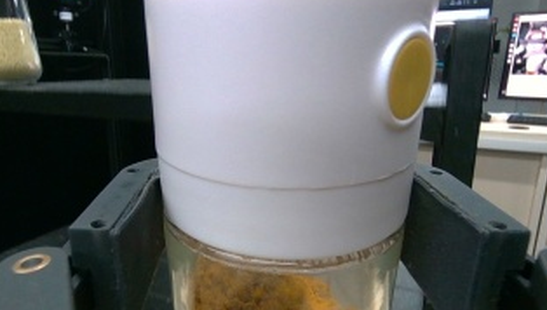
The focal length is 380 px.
Compute the depth of the point at [535, 133] in camera coordinates. (in inches) Format: JSON
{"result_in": 55.4}

Compute the depth of the point at [335, 270] in camera coordinates. (in inches) Format: JSON
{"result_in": 2.9}

Compute the depth of the point at [382, 18] in camera coordinates. (in inches) Format: JSON
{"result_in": 2.5}

Compute the depth of the point at [7, 98] in camera coordinates. (in inches) Format: JSON
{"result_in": 9.2}

